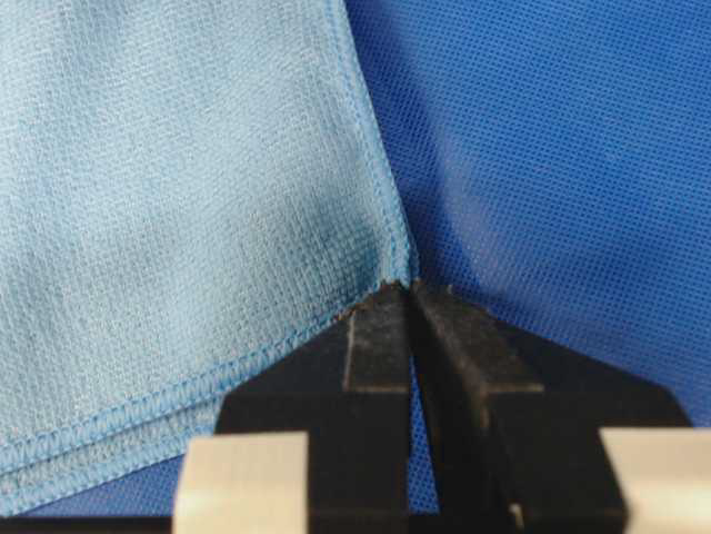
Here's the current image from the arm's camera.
what's the real distance the spot at pixel column 486, row 323 to the spot at pixel column 19, row 294
A rough figure will do. Answer in a sentence.
distance from the spot at pixel column 486, row 323 to the spot at pixel column 19, row 294 is roughly 109 mm
How far away from the viewer does the spot at pixel column 233, row 488 sit? A rough figure will do. Answer in a sentence.
The depth of the spot at pixel column 233, row 488 is 75 mm.
Depth to the spot at pixel column 486, row 323, please. A rough figure will do. Answer in a sentence.
The spot at pixel column 486, row 323 sits 125 mm from the camera.
What's the distance to the spot at pixel column 182, row 316 from the camera position? A rough figure will do. Answer in a sentence.
The distance from the camera to the spot at pixel column 182, row 316 comes out to 168 mm.
Distance from camera to the spot at pixel column 56, row 218: does it exceed 400 mm? Yes or no?
No.
What depth does the camera see the spot at pixel column 610, row 138 at? A rough figure will do. Answer in a sentence.
From the viewpoint of this photo, the spot at pixel column 610, row 138 is 172 mm away.
Give the depth of the spot at pixel column 443, row 225 relative to the camera. A rough figure will do. Answer in a sentence.
The depth of the spot at pixel column 443, row 225 is 171 mm.
